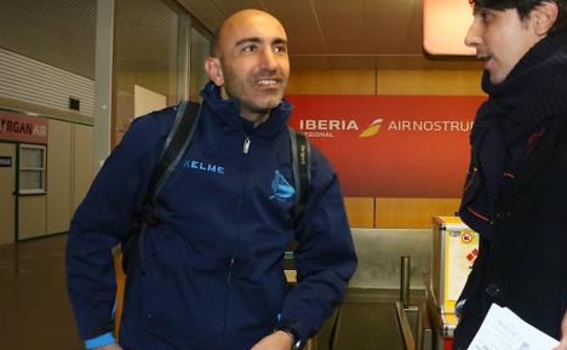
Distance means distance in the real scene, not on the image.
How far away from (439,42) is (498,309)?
3.20 metres

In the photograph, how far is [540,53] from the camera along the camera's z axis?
114 cm

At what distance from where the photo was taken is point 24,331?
5.47 m

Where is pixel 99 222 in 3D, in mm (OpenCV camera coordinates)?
(-465, 119, 1447)

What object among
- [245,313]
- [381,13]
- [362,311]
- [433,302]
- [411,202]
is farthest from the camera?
[411,202]

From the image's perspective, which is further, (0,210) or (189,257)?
(0,210)

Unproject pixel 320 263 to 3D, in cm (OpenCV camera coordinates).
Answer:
(10, 24, 154)

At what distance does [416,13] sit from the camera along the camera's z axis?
5497mm

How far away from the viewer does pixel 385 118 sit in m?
7.61

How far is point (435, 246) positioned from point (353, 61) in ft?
16.0

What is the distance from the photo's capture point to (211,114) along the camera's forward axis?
152cm

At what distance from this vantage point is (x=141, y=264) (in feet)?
4.81

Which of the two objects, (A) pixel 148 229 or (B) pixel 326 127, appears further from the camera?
(B) pixel 326 127

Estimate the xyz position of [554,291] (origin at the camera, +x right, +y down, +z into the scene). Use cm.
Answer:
(50, 22, 102)

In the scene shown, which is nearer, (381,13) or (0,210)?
(381,13)

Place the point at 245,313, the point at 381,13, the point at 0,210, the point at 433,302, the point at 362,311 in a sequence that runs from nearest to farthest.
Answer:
the point at 245,313 < the point at 433,302 < the point at 381,13 < the point at 362,311 < the point at 0,210

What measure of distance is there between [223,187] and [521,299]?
2.44 feet

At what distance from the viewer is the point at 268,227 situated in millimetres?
1456

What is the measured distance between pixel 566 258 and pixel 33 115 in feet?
38.6

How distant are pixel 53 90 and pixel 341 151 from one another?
7.56 m

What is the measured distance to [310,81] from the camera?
802 cm

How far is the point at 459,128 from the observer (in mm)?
7379

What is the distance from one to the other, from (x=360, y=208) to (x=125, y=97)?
4133 millimetres
